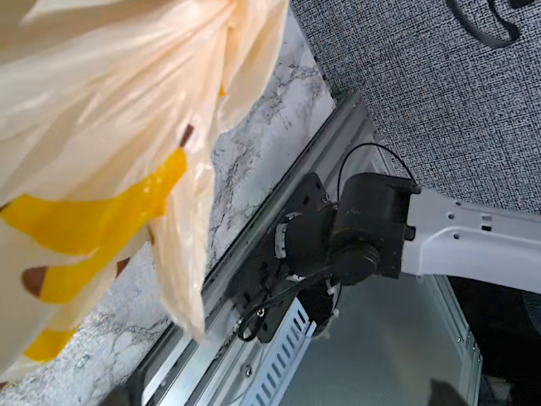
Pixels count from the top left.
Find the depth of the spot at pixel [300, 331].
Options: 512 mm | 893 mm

512 mm

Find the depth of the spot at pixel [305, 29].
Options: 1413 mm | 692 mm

692 mm

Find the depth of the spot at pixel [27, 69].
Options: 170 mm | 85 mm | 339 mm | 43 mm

85 mm

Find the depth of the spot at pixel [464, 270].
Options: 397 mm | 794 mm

397 mm

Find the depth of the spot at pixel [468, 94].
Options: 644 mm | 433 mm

644 mm

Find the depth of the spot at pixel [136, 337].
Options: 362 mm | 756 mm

362 mm

